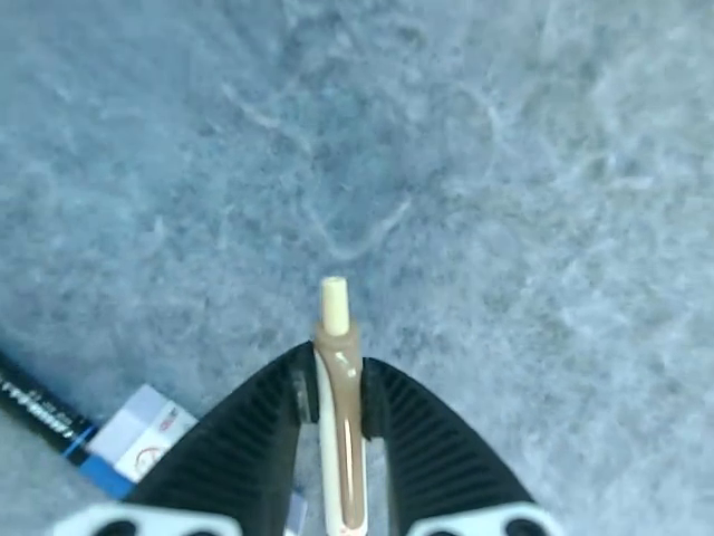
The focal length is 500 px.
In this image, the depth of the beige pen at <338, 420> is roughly 4.9 inches.
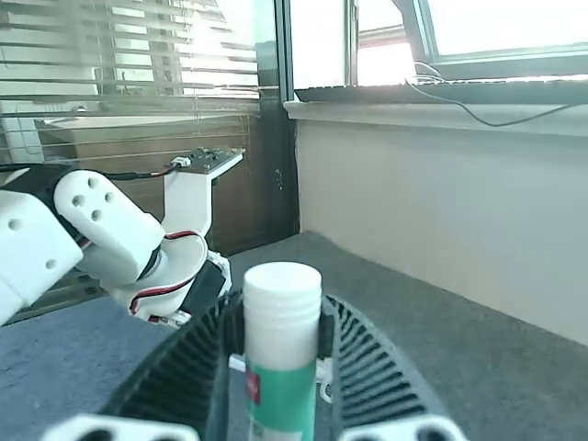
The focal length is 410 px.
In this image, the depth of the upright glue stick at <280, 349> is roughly 4.5 inches.
